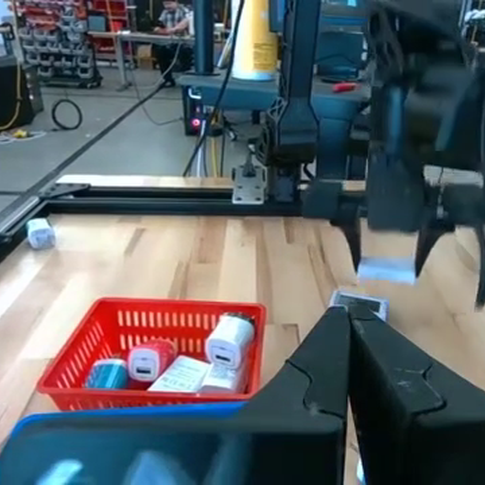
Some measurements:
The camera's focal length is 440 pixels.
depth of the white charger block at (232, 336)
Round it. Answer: The depth is 33 centimeters.
